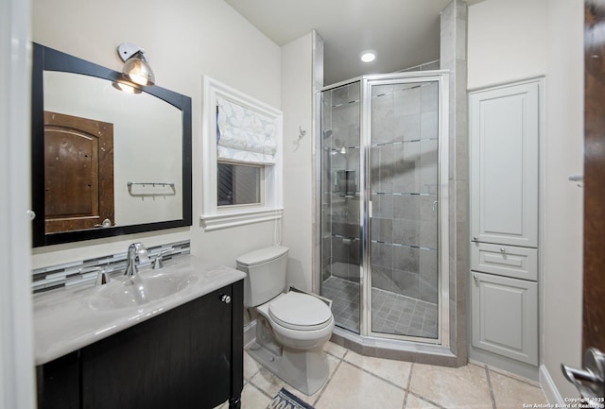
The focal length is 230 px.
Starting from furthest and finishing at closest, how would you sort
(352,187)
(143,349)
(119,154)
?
(352,187) > (119,154) > (143,349)

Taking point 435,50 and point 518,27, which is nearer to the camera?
point 518,27

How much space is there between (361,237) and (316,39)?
176 centimetres

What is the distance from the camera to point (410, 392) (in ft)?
4.59

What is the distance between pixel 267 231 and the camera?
2.06 m

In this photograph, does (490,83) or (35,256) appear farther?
(490,83)

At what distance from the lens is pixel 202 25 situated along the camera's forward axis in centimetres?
154

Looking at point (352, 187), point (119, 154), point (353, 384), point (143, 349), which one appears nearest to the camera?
point (143, 349)

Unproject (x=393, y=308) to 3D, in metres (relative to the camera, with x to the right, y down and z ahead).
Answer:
(0.87, 0.99, 2.16)

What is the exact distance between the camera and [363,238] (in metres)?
1.89

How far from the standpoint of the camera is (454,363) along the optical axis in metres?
1.60

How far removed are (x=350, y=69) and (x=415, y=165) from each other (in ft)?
4.76

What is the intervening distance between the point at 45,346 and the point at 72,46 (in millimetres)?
1219

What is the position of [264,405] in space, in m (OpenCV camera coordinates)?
(-0.22, 1.18, 1.33)

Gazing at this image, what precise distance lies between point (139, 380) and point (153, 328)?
0.18 meters

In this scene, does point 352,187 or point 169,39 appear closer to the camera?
point 169,39

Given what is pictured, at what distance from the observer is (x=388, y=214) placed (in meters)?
2.24

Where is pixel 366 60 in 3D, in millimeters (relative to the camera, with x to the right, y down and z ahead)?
(689, -1552, 2447)

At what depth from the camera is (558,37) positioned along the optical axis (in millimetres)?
1290

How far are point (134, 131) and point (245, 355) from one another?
5.58 feet

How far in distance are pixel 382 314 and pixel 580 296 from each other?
1.25m

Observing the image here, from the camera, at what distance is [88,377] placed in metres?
0.72

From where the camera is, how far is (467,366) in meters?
1.61
